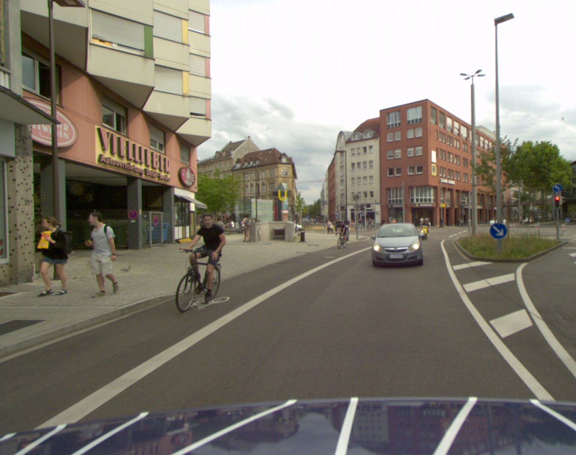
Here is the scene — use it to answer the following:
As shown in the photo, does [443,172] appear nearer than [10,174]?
No

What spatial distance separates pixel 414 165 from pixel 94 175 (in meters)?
53.0

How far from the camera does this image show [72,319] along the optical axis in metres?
7.06

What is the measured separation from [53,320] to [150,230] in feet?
51.7

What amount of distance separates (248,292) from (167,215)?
50.3 feet

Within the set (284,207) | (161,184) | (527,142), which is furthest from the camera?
(527,142)

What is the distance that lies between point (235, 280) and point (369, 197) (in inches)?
2307

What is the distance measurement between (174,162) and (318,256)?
11643 millimetres

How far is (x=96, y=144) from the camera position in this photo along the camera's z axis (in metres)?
15.3

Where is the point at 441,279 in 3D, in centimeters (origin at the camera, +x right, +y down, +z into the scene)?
(422, 143, 891)

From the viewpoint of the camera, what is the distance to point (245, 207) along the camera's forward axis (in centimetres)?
4841

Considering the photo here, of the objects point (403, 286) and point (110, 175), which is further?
point (110, 175)

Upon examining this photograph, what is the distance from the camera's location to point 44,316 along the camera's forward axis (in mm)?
7334

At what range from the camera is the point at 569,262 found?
1089 centimetres

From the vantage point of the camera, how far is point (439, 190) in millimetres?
59568

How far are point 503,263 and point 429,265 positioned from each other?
245 cm

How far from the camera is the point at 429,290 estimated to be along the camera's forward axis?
7717mm

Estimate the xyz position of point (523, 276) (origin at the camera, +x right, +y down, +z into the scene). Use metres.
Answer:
(6.53, 1.37, 8.58)

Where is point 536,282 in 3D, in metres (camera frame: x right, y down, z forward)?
(6.30, 1.41, 7.80)

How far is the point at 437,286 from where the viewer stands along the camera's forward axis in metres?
8.08

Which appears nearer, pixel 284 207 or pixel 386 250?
pixel 386 250

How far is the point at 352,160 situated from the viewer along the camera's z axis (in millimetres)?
69295

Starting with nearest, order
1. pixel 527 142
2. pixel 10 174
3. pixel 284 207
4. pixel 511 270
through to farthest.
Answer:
pixel 10 174 < pixel 511 270 < pixel 284 207 < pixel 527 142
